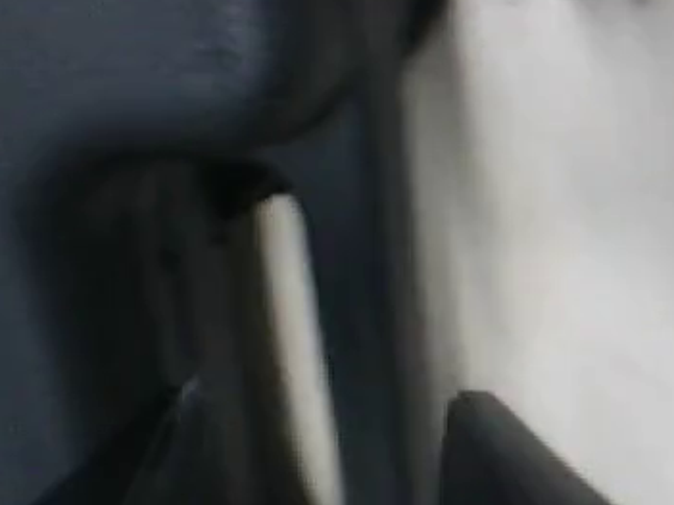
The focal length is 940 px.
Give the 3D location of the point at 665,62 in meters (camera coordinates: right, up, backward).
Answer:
(0.052, 0.030, -0.150)

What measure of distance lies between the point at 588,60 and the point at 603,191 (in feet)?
0.07

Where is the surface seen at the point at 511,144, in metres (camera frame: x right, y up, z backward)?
(0.030, 0.018, -0.162)

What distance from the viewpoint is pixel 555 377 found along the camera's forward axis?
176 millimetres

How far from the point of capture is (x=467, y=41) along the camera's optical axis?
158 millimetres

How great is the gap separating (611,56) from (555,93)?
0.034 feet

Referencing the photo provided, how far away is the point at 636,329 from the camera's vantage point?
168 mm

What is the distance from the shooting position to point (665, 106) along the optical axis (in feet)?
0.50

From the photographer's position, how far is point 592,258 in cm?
16.6

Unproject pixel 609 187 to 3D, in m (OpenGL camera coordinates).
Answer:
(0.046, 0.011, -0.160)

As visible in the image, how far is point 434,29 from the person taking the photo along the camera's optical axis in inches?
6.24

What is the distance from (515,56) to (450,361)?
5.9 centimetres

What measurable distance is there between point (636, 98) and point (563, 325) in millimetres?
43

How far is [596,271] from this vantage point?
166 mm

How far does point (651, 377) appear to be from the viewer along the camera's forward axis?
171mm

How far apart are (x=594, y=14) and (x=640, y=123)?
0.064 ft

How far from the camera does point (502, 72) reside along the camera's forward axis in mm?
158
